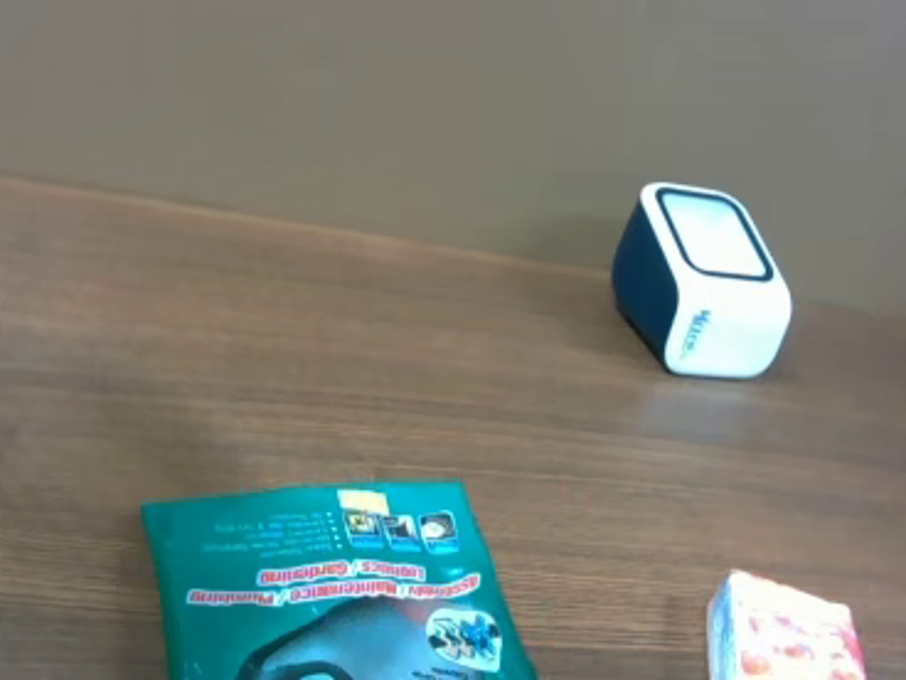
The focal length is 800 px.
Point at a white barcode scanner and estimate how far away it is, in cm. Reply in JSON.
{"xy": [700, 284], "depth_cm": 50.6}
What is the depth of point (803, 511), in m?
0.438
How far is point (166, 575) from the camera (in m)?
0.290
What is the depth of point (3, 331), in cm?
41.6
